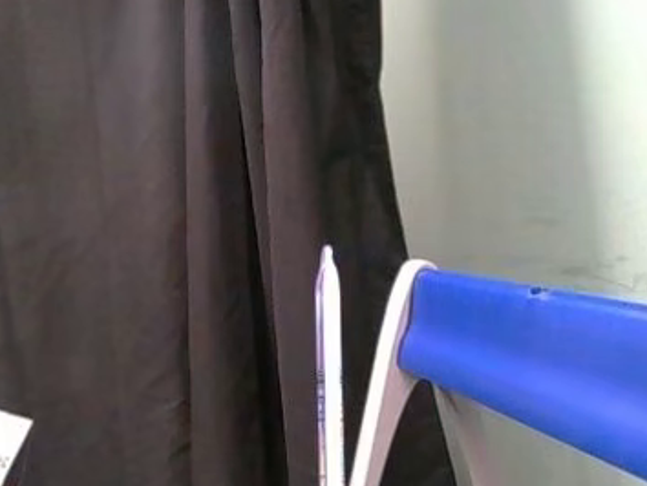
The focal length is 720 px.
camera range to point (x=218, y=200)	1.006 m.
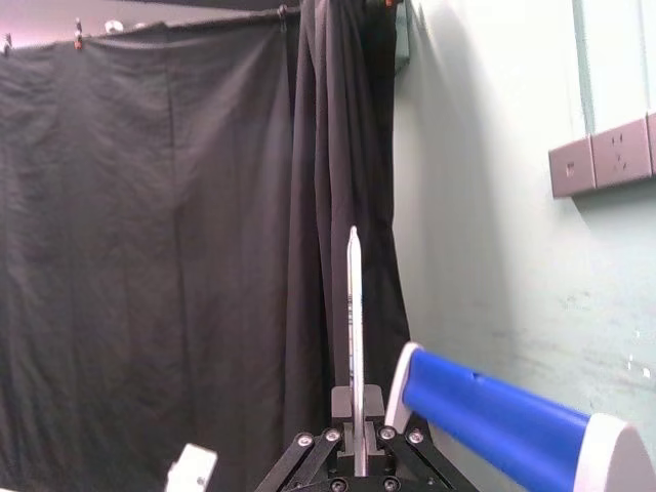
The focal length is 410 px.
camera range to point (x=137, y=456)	1.188 m.
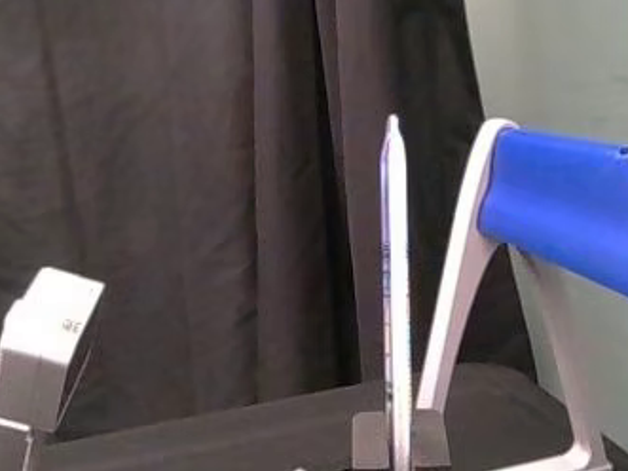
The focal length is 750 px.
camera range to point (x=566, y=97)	1.049 m.
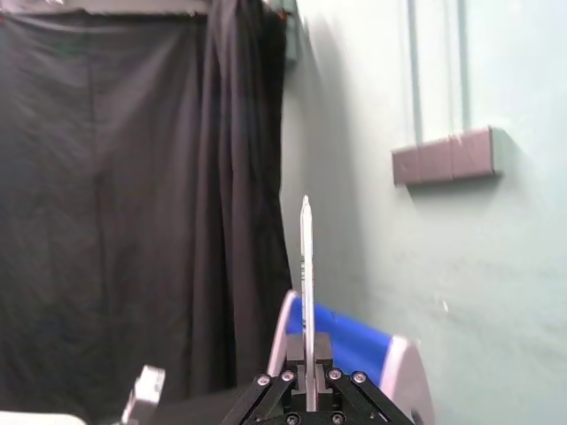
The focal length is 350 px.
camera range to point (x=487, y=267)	0.694 m.
